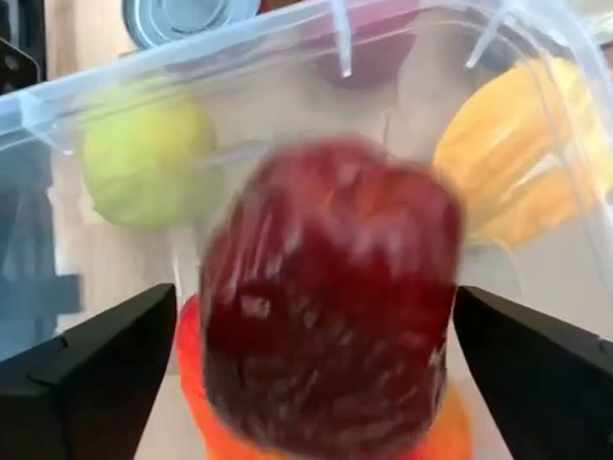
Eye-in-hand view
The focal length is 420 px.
fingertip-to-yellow fruit at (525, 160) displacement ... right by 10 cm, then up by 2 cm, then forward by 9 cm
fingertip-to-can at (162, 21) displacement ... left by 8 cm, then up by 9 cm, then forward by 18 cm
